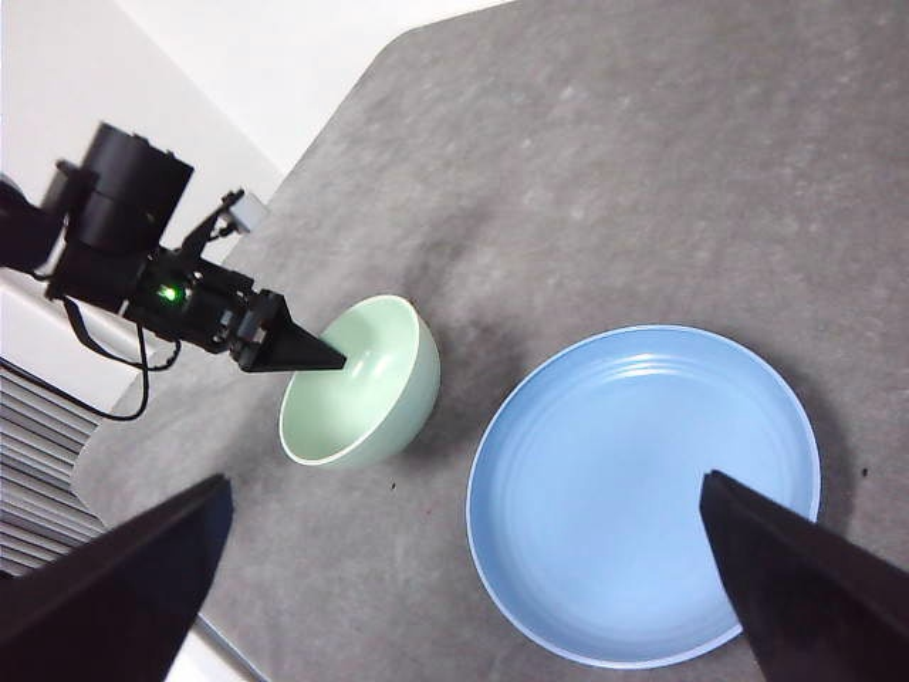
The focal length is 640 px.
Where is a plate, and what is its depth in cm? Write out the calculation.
Pixel: (646, 490)
Endpoints: (536, 643), (739, 344)
Apparent size = √((739 - 536)² + (643 - 344)²) = 361 px
Physical size ≈ 19.6 cm
Distance from the camera = focal length · physical size / apparent size = 640 · 19.6 / 361 = 34.7 cm
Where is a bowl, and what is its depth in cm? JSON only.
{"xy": [362, 385], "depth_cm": 51.5}
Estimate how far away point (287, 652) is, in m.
0.440
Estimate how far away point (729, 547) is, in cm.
10.9
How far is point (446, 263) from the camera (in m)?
0.594
